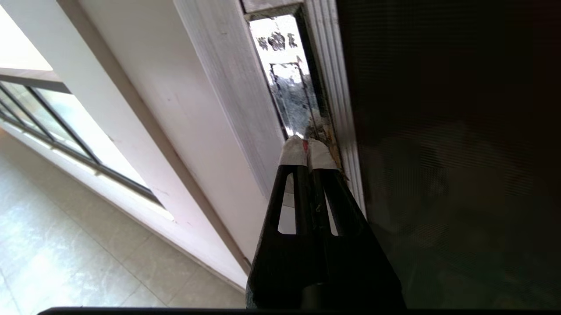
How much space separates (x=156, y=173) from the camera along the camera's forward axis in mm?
961

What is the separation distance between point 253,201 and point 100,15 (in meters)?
0.529

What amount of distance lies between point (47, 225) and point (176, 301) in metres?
1.803

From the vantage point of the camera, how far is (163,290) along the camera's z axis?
174.9 cm

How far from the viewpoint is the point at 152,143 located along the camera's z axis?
31.94 inches

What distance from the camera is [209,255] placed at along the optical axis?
1.404m

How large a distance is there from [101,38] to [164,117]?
0.730 ft

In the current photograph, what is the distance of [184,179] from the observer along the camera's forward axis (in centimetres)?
89.7

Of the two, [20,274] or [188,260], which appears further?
[20,274]

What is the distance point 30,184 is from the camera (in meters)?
3.197

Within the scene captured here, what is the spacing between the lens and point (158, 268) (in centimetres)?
187.6

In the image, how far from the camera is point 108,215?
240.6cm

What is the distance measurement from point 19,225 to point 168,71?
3282 millimetres

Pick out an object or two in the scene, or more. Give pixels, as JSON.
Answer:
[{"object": "recessed mirror-like plate", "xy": [291, 98]}]

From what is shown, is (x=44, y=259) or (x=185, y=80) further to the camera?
(x=44, y=259)

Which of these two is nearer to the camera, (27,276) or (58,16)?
(58,16)

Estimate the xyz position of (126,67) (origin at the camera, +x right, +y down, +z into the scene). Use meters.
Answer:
(-0.372, -0.217, 0.674)

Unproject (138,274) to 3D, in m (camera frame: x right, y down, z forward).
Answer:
(-0.964, 0.787, 1.899)
